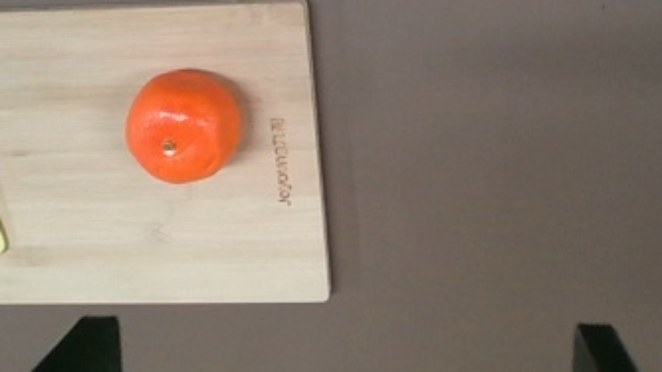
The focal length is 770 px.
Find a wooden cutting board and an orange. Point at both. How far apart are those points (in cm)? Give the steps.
Wooden cutting board: pixel (102, 234), depth ≈ 58.9 cm
Orange: pixel (185, 115), depth ≈ 49.7 cm
Gap across the image ≈ 13.2 cm
Depth gap = 58.9 - 49.7 = 9.2 cm
Total distance = √(gap across the image² + depth gap²) = √(13.2² + 9.2²) = 16.1 cm
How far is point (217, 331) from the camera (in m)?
0.626
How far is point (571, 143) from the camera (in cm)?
56.5
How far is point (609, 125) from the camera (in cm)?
55.9
